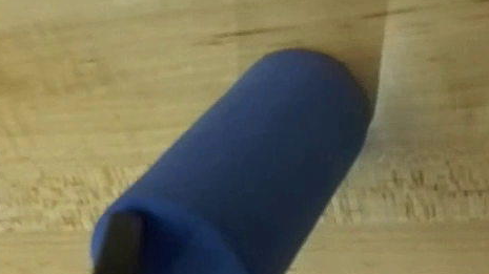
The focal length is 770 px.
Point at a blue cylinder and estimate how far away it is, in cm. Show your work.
Position in the image: (264, 165)
Opposite edges: (181, 136), (296, 253)
Size in pixels = sqrt((296 - 181)^2 + (253 - 136)^2) = 164 px
Physical size ≈ 3.5 cm
Depth = focal length * physical size / size in pixels = 770 * 3.5 / 164 = 16.4 cm
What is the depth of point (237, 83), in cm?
19.3
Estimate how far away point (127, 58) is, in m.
0.22
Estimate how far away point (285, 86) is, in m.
0.18
